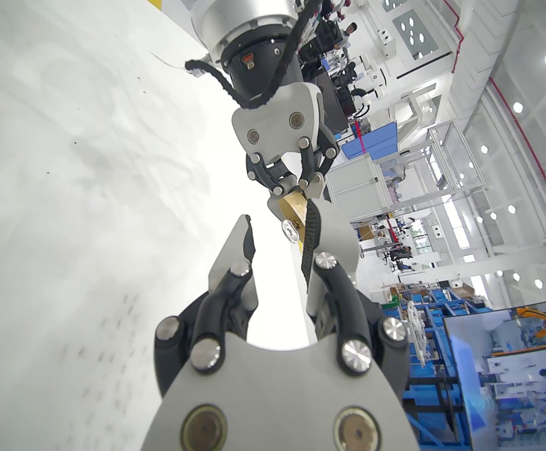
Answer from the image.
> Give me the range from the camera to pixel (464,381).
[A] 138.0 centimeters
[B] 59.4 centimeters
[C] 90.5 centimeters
[A] 138.0 centimeters
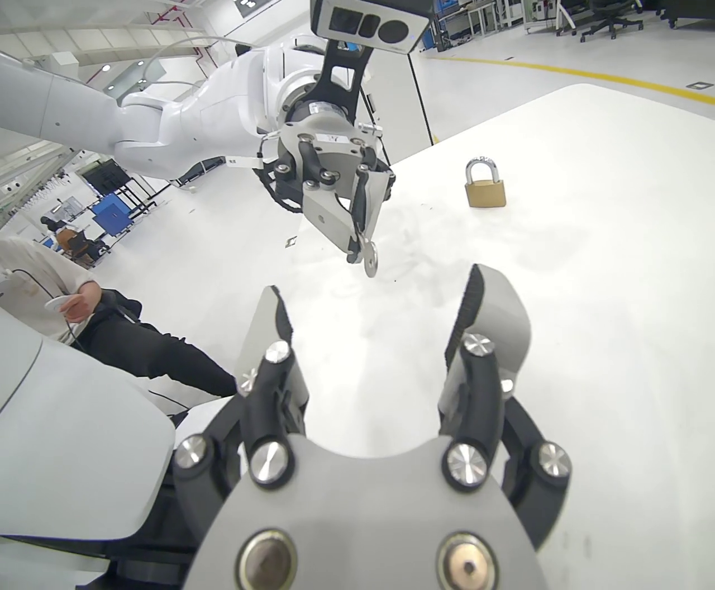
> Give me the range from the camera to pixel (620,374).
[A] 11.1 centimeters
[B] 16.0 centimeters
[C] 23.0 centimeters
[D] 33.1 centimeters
[B] 16.0 centimeters
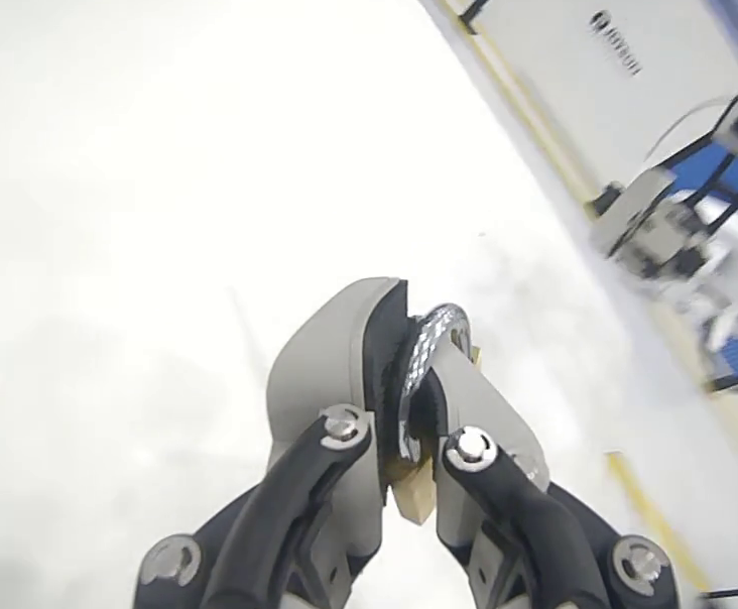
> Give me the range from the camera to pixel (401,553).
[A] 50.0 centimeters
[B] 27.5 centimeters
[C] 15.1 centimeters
[B] 27.5 centimeters
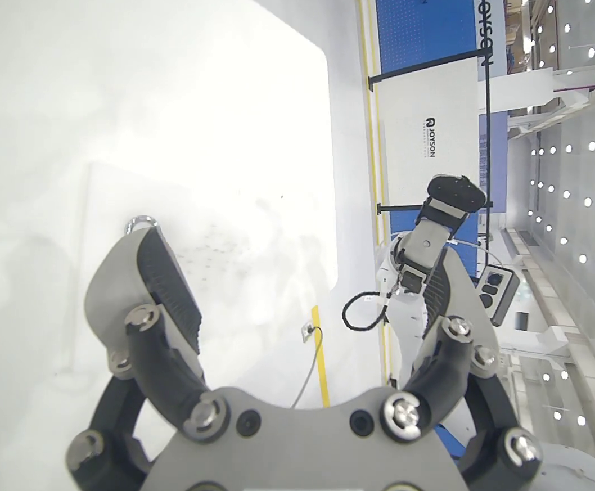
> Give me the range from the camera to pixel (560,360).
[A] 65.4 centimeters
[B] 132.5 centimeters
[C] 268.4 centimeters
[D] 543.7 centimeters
[D] 543.7 centimeters
